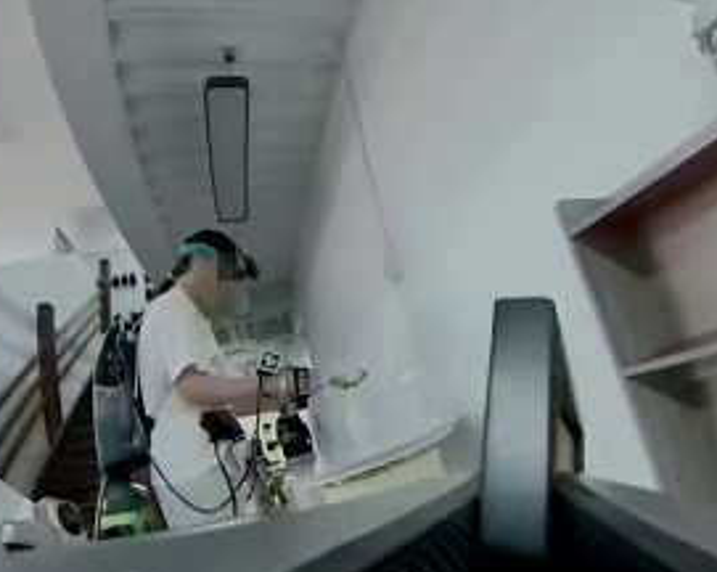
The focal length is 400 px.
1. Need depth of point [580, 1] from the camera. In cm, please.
It's about 54.6 cm away.
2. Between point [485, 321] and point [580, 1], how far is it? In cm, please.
My estimate is 77.4 cm.
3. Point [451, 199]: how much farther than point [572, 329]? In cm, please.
39.7 cm, approximately.
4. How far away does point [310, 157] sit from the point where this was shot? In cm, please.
288.3 cm.
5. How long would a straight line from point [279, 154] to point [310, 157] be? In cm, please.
Just about 22.1 cm.
